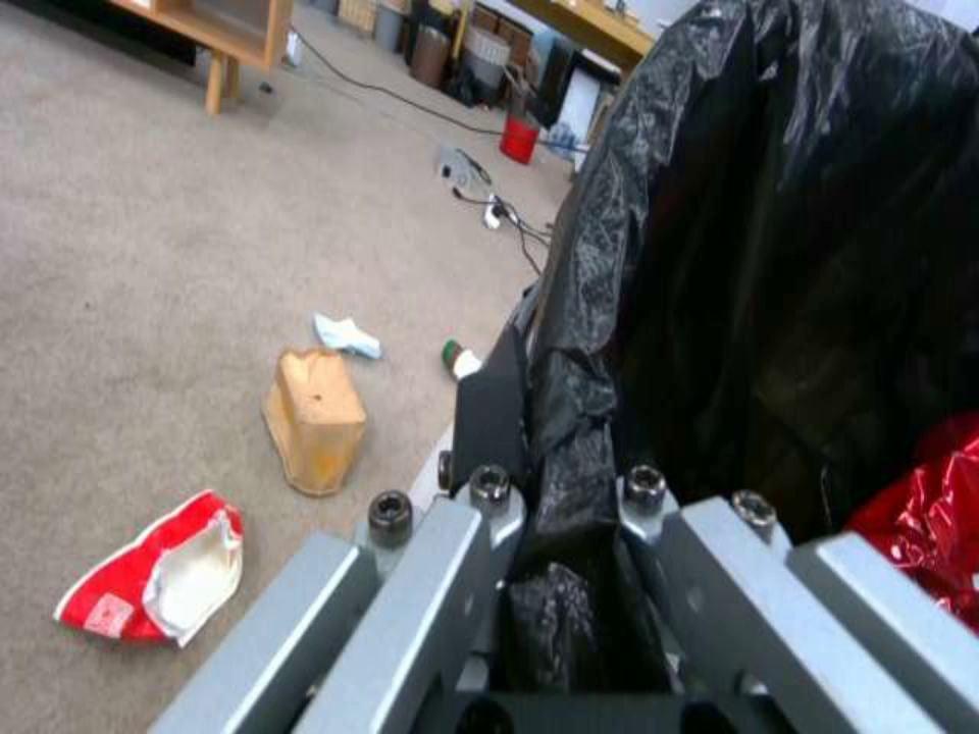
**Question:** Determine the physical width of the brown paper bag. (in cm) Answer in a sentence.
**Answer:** It measures about 12.9 cm.

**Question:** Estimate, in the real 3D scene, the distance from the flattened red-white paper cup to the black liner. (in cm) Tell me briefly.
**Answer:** Looks like 53.2 cm.

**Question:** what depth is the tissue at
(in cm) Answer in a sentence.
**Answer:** The tissue sits about 90.1 cm away.

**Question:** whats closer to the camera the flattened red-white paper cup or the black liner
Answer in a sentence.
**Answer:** That's the black liner.

